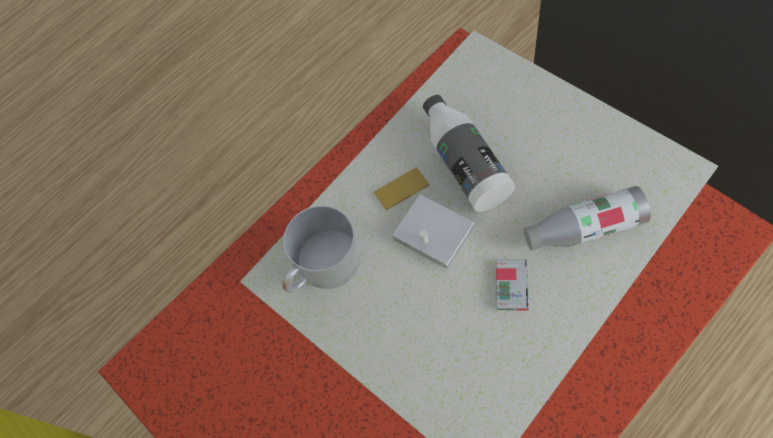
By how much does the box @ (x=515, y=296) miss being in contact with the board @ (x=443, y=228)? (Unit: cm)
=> About 4.8 centimeters
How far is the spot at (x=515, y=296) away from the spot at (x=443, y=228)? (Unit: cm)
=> About 12.6 centimeters
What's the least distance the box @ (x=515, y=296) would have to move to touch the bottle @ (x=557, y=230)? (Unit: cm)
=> About 1.3 centimeters
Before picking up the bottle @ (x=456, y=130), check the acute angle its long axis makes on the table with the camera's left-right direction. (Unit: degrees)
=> About 64 degrees
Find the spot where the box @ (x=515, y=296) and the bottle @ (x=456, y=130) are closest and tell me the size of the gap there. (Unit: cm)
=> About 6.9 centimeters
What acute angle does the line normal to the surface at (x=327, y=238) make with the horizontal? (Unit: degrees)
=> About 90 degrees
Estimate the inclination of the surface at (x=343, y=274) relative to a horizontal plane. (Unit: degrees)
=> About 88 degrees
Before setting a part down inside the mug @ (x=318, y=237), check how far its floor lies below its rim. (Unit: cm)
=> About 6.6 centimeters
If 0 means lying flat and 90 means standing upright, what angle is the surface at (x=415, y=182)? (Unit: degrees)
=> About 0 degrees
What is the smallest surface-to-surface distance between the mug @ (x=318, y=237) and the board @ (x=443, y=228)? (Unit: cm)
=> About 4.5 centimeters
